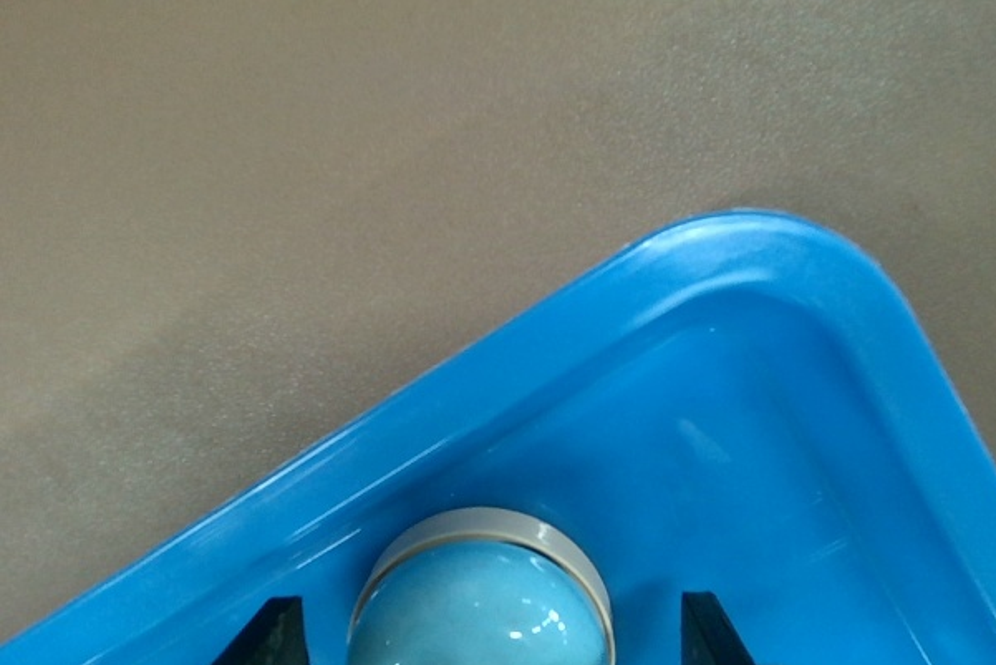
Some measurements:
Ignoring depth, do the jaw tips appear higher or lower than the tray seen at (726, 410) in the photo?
The jaw tips are lower in the photo.

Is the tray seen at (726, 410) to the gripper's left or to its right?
I'm going with right.

